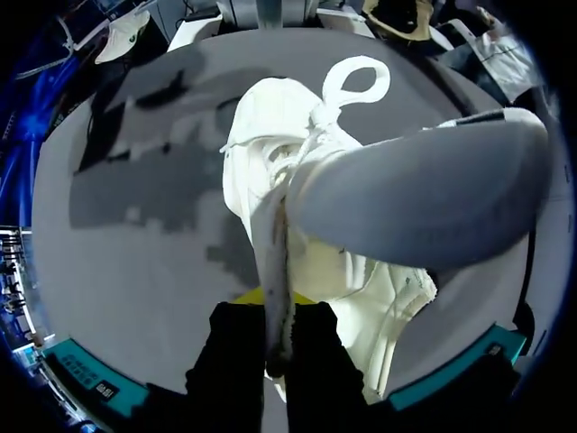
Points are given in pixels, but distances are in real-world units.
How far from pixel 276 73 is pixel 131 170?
0.740ft

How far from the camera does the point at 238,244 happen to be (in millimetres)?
183

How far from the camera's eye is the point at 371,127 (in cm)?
18.8

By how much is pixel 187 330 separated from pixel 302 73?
34.7cm

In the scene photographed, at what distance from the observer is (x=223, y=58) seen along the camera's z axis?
0.195 meters

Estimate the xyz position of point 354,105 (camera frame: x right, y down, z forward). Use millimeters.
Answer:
(87, -133, 190)

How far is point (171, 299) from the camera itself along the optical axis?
0.180m

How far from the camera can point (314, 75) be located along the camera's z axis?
0.192 meters

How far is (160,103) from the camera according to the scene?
0.192 metres

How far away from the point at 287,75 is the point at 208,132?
12.1cm

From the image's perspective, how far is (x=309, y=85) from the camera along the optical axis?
19.1 cm

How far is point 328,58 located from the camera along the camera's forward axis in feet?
0.636

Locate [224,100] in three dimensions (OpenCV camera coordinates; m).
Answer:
(-0.069, -0.138, 0.191)

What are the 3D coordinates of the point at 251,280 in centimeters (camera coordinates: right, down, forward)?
(-3.0, 6.5, 18.2)

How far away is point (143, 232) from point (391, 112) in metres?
0.342

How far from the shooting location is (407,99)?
0.191 meters

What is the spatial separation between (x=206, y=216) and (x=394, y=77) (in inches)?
12.70
